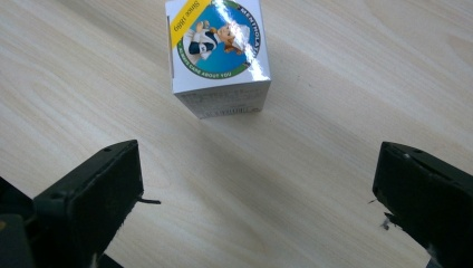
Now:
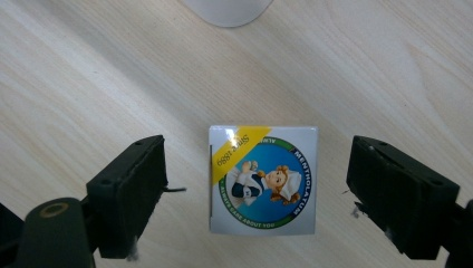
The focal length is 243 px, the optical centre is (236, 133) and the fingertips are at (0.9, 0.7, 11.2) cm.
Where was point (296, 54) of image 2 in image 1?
out of view
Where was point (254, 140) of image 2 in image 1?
[204, 4]
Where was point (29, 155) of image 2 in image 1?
[14, 113]
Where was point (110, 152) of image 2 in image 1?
[93, 101]
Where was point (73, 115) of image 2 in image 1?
[56, 70]
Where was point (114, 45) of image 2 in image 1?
[92, 7]
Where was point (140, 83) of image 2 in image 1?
[115, 34]
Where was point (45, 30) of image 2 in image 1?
[33, 3]
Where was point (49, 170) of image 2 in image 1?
[33, 124]
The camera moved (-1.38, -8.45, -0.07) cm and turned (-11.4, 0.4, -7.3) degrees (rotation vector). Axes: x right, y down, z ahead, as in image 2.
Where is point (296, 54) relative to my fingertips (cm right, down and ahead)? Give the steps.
In image 1: out of view, so can't triangulate
Estimated depth ≈ 15.7 cm
Right of the camera = (x − centre x) × depth ÷ focal length = (296 − 236) × 15.7 ÷ 243 = 3.9 cm
Down from the camera = (y − centre y) × depth ÷ focal length = (54 − 133) × 15.7 ÷ 243 = -5.1 cm
From the fingertips = (right, down, depth) − fingertips = (3.9, -5.1, 15.7) − (0.9, 0.7, 11.2) = (3.0, -5.8, 4.5) cm
If I closed now, would that point be between the fingertips? no
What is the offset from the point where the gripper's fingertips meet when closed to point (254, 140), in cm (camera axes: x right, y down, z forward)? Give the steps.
In image 1: (204, 4)
Lens distortion: small
With the camera's turn undone = (204, 4) rotated by (11.4, -0.4, 7.3) degrees = (220, -70)
Parallax in y = -70 − 140 = -210 px
Pixels from centre = -70 − 133 = -203 px
Depth = (focal length × move down − pixels from centre × move ahead) ÷ parallax = (243 × (-8.45) − (-203) × (-0.07)) ÷ (-210) = (-2053.35 − 14.21) ÷ (-210) = -2067.56 ÷ (-210) = 9.8 cm
Right of the camera = (x − centre x) × depth ÷ focal length = (254 − 236) × 9.8 ÷ 243 = 0.7 cm
Down from the camera = (y − centre y) × depth ÷ focal length = (140 − 133) × 9.8 ÷ 243 = 0.3 cm
From the fingertips = (right, down, depth) − fingertips = (0.7, 0.3, 9.8) − (0.9, 0.7, 11.2) = (-0.2, -0.4, -1.4) cm
If I closed now, would that point be between the fingertips? yes
